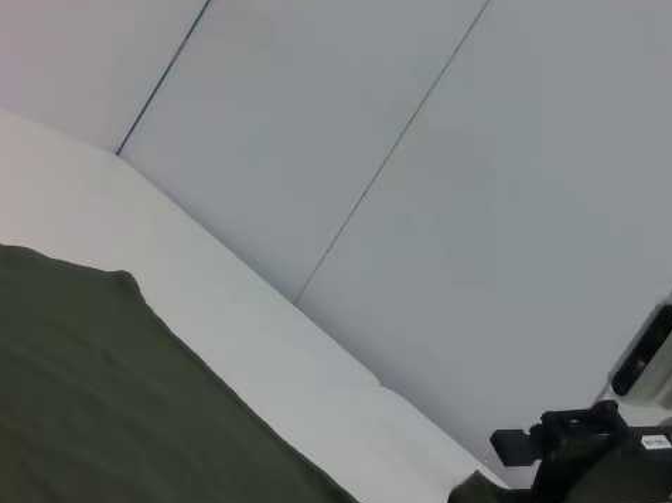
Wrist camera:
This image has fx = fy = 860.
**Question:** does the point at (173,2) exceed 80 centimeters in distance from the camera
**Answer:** yes

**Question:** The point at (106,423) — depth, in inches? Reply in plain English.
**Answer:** The camera is separated from the point at (106,423) by 20.6 inches.

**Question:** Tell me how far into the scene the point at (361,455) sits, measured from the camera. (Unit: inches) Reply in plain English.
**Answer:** From the viewpoint of this photo, the point at (361,455) is 29.2 inches away.

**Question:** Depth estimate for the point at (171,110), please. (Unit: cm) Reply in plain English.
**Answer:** The point at (171,110) lies at roughly 124.3 centimeters from the camera.

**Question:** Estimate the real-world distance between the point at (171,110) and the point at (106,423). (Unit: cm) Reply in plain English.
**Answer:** The actual distance between the point at (171,110) and the point at (106,423) is close to 78.8 centimeters.

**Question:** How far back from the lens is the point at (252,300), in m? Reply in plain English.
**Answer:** In camera coordinates, the point at (252,300) has a depth of 0.990 meters.

